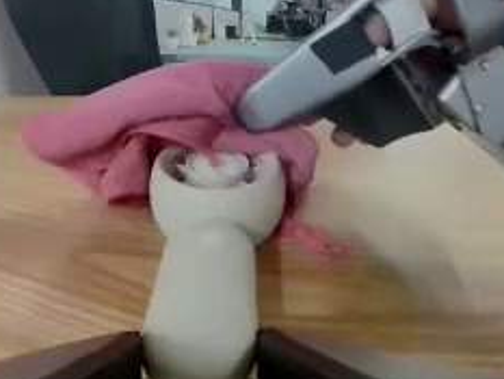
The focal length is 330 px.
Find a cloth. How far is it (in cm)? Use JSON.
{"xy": [113, 133], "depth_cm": 18.1}
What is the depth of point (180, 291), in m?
0.110
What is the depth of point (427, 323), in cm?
12.6
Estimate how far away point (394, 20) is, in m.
0.128
